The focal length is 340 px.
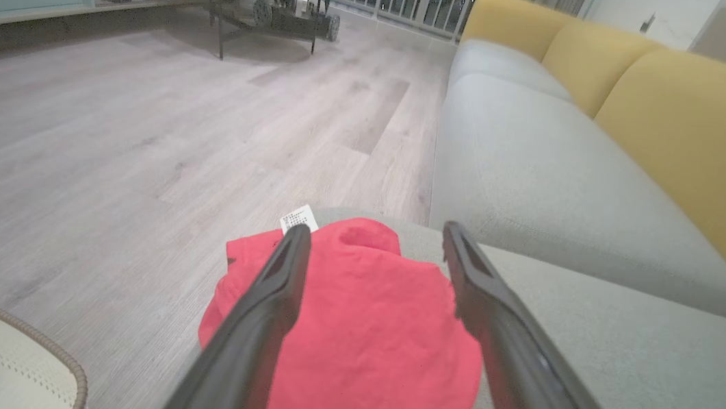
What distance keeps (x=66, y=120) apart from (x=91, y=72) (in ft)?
1.443

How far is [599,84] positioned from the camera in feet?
4.649

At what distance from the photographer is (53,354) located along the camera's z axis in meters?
0.423

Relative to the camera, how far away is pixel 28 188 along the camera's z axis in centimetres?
81.6

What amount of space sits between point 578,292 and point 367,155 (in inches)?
38.95

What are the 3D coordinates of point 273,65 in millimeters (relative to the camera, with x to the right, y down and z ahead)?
(-522, -806, 1891)

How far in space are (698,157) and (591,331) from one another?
829mm

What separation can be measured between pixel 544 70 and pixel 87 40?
2.437 metres

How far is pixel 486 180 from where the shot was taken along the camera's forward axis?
654 mm

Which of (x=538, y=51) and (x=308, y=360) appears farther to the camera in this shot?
(x=538, y=51)

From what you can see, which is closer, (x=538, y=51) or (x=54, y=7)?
(x=54, y=7)

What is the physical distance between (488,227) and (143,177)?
91.4cm

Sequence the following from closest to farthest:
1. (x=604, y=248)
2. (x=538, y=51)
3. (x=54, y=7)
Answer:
(x=604, y=248)
(x=54, y=7)
(x=538, y=51)

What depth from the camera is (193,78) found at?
1516 mm

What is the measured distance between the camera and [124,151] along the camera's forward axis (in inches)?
39.41

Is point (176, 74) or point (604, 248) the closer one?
point (604, 248)

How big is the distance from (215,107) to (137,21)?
4.162 ft

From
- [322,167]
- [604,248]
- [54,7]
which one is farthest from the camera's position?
[54,7]

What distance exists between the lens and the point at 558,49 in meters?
2.037

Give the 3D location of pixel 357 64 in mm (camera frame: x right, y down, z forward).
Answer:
(-42, -977, 2260)

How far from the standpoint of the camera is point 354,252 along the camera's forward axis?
0.685 feet

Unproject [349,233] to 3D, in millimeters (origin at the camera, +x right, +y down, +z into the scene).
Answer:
(-9, 19, 227)

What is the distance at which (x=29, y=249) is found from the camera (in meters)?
0.696
